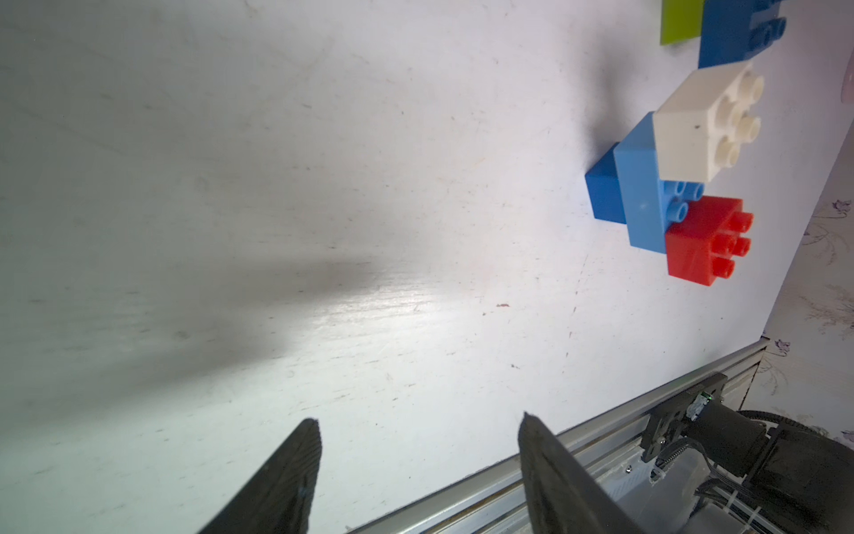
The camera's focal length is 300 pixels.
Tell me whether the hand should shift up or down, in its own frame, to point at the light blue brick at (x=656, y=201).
up
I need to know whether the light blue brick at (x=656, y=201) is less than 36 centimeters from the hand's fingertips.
yes
